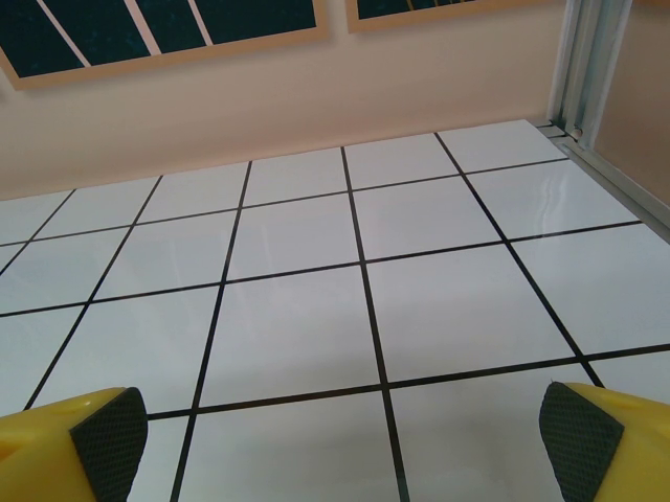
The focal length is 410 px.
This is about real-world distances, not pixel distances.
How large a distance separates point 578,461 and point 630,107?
40.3cm

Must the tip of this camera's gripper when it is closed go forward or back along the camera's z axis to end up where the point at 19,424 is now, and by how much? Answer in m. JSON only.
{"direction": "back", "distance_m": 0.020}

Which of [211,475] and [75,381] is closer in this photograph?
[211,475]

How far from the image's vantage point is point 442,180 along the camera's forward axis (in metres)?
0.365

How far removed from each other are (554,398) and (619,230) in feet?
0.817

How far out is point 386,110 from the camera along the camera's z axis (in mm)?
452

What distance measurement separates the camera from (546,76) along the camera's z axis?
440mm

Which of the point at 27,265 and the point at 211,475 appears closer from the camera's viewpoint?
the point at 211,475

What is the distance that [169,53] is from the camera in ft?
1.345

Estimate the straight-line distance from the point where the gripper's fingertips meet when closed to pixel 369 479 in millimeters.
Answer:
106

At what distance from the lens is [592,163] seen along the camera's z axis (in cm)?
35.4

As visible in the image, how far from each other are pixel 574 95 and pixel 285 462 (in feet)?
1.480

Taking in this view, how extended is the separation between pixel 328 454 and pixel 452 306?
0.113m

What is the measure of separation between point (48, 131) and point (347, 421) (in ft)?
1.513

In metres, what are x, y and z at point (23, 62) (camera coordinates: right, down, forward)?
(-0.310, -0.193, 0.409)

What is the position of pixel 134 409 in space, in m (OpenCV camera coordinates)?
(-0.044, 0.034, 0.089)

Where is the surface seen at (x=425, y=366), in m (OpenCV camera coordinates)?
(0.048, 0.059, 0.219)

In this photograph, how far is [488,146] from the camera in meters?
0.403

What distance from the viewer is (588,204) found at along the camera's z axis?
30.9 centimetres

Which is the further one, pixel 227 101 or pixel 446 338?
pixel 227 101

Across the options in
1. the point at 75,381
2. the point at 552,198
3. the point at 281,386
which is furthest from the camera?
the point at 552,198

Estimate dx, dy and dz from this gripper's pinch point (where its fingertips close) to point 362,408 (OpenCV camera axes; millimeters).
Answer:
(12, 42, 112)

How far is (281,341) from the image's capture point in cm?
24.6

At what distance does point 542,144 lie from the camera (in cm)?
39.2

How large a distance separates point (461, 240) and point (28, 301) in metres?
0.326

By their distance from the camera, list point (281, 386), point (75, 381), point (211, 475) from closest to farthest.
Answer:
point (211, 475), point (281, 386), point (75, 381)

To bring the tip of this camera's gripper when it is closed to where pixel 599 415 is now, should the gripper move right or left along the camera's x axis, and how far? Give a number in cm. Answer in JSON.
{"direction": "right", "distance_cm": 4.6}
